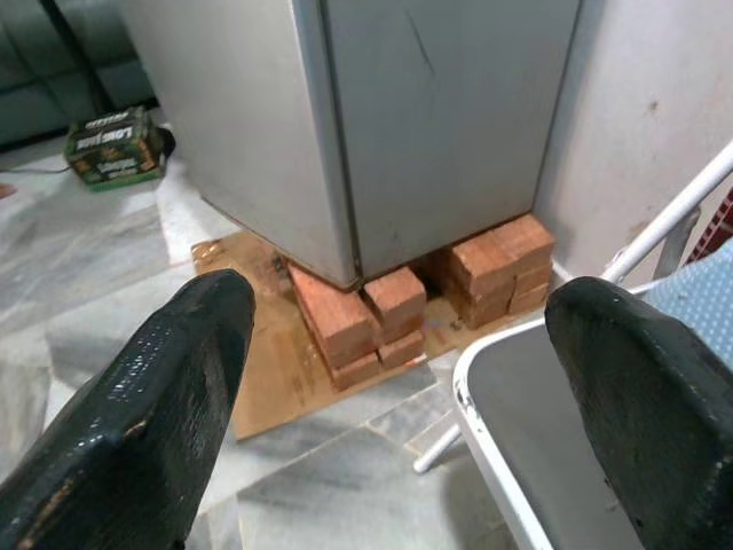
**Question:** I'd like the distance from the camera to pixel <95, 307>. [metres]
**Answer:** 1.154 m

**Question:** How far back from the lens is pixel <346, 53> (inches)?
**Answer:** 21.3 in

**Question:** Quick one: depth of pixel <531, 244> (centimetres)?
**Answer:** 88.2 cm

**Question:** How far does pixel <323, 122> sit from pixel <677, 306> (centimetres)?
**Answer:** 43.3 cm

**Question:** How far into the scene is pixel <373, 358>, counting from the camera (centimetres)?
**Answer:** 89.1 cm

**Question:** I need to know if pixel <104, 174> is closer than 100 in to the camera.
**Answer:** yes

